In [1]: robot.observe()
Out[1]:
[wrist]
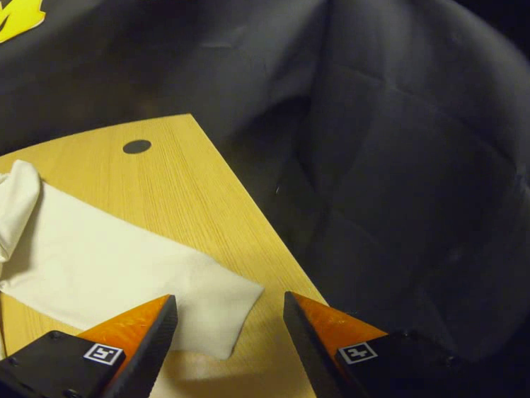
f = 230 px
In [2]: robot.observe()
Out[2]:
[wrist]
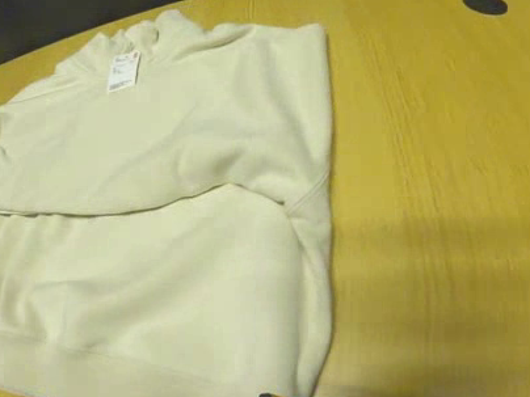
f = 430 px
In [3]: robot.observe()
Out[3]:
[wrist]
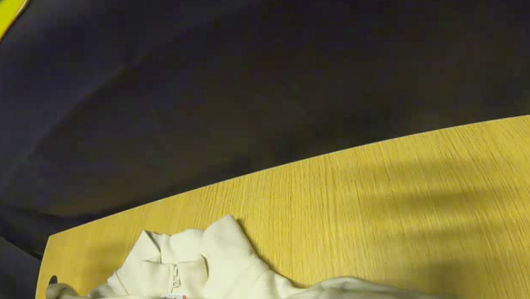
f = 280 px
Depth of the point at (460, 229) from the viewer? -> Approx. 15.4 centimeters.
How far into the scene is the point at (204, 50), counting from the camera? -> Approx. 20.3 centimeters.
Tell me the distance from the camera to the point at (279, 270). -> Approx. 19.9 centimeters.
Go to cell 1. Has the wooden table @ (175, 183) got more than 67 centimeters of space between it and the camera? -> No.
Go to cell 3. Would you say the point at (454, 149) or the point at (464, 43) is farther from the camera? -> The point at (454, 149).
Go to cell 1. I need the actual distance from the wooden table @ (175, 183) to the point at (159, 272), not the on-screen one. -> Approx. 15.1 centimeters.
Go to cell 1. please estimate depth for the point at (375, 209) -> Approx. 45.4 centimeters.
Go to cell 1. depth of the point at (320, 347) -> Approx. 7.9 centimeters.
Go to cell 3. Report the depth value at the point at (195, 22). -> Approx. 18.4 centimeters.
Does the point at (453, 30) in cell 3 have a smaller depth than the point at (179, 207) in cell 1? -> Yes.
